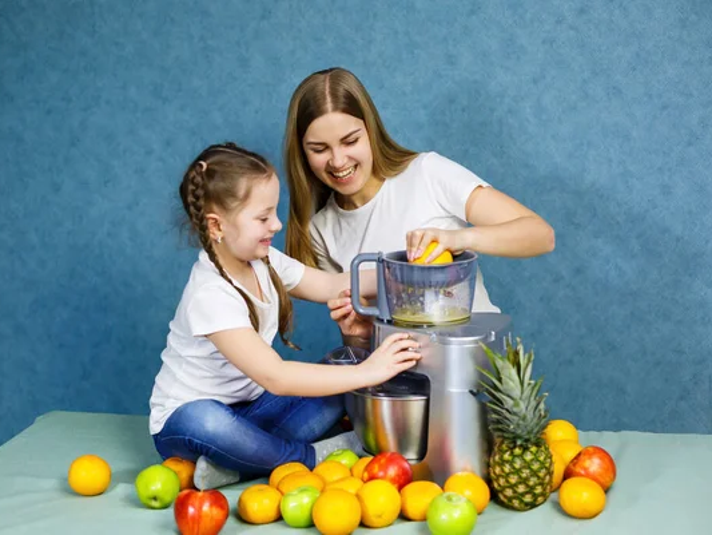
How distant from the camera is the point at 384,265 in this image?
1843mm

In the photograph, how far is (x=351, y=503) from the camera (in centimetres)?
165

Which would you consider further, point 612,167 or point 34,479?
point 612,167

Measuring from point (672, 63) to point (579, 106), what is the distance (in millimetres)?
245

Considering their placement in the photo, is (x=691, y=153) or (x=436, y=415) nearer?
(x=436, y=415)

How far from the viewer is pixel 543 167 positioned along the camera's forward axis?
2.55 metres

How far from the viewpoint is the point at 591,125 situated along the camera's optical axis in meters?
2.52

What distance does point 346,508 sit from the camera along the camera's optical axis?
1.63m

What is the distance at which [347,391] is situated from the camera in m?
1.86

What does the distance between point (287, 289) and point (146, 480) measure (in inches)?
21.6

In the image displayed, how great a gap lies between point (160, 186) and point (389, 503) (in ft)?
4.32

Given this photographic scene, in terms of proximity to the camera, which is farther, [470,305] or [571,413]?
[571,413]

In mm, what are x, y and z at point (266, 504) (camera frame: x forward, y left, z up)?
(1742, 156, -414)

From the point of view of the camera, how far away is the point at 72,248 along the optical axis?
2748mm

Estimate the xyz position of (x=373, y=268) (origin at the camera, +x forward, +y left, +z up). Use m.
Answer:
(2.21, -0.04, 0.00)

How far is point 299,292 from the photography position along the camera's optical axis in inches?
85.9

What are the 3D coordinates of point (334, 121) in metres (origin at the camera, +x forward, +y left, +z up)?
(2.05, 0.04, 0.30)

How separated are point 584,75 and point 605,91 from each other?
0.07 metres

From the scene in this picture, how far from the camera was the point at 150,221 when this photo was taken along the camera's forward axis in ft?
8.91

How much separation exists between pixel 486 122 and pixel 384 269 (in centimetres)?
85

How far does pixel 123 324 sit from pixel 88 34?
2.60ft
